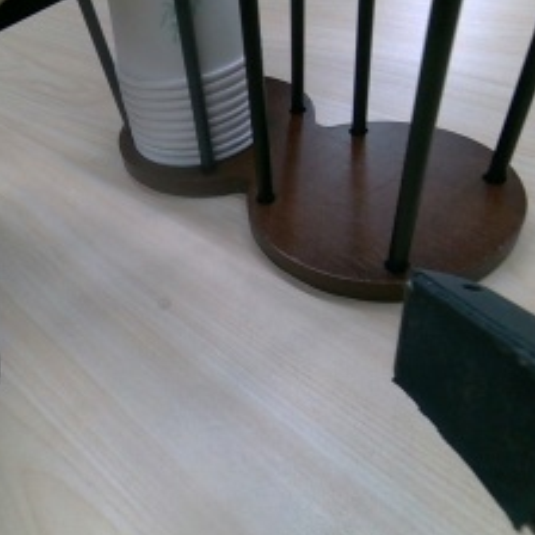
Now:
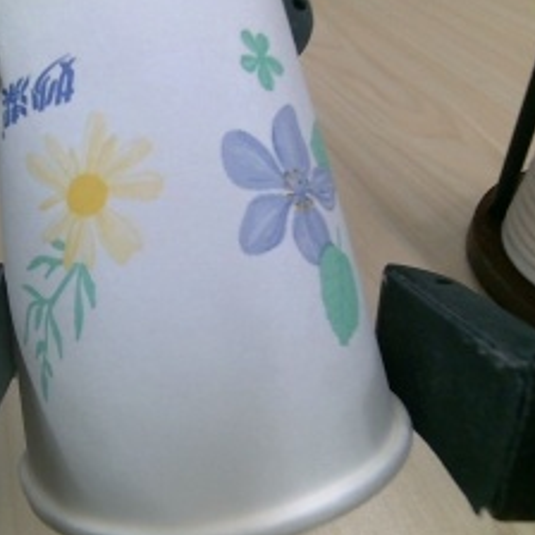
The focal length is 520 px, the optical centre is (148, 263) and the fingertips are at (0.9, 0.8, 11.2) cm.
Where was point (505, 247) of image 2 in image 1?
[137, 149]
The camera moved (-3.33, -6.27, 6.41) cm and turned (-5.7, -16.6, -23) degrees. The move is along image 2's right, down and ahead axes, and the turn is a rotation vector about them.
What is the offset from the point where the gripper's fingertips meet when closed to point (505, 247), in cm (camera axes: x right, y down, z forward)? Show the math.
Same point in image 1: (137, 149)
Lens distortion: small
Without the rotation = (137, 149) rotated by (5.7, 16.6, 23) degrees = (350, 124)
Disparity in x = 350 - 505 = -155 px
Pixels from centre = 350 - 148 = 202 px
Depth = (focal length * move right - pixels from centre * move ahead) / disparity = (520 * (-3.33) - 202 * 6.41) / (-155) = (-1731.6 - 1294.82) / (-155) = -3026.42 / (-155) = 19.5 cm
Right of the camera = (x - centre x) * depth / focal length = (505 - 148) * 19.5 / 520 = 13.4 cm
Down from the camera = (y - centre y) * depth / focal length = (247 - 263) * 19.5 / 520 = -0.6 cm
From the fingertips = (right, down, depth) - fingertips = (13.4, -0.6, 19.5) - (0.9, 0.8, 11.2) = (12.5, -1.4, 8.3) cm
Is that point where the fingertips would close? no
